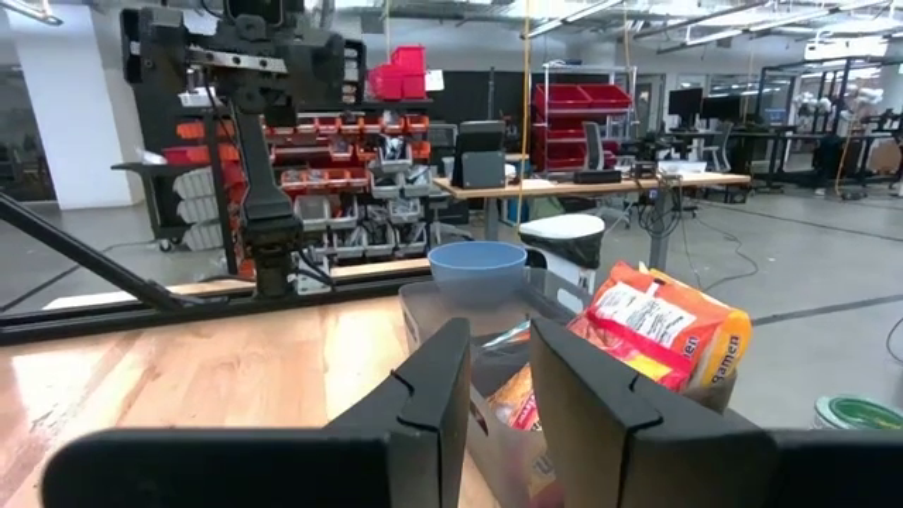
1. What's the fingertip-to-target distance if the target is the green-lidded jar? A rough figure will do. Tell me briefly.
About 242 millimeters from the green-lidded jar.
